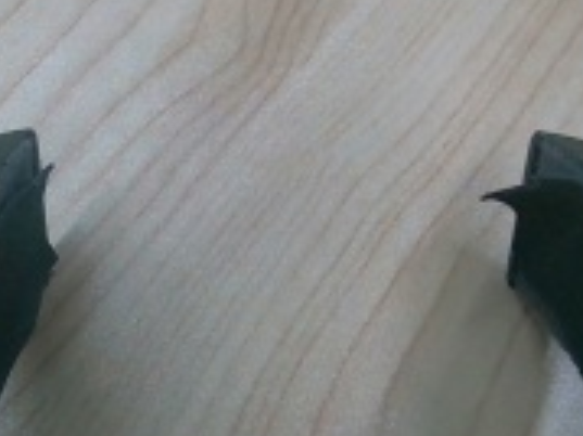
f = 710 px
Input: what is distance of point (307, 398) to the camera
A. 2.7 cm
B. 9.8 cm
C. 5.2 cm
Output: B. 9.8 cm
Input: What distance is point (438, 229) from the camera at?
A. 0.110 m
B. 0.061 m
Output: A. 0.110 m
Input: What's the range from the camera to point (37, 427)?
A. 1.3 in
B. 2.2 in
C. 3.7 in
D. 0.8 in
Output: C. 3.7 in
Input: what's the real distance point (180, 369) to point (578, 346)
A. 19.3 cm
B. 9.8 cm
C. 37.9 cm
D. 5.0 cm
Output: D. 5.0 cm
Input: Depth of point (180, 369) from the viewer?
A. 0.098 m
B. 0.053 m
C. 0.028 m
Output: A. 0.098 m
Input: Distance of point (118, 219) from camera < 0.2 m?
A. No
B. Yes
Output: B. Yes
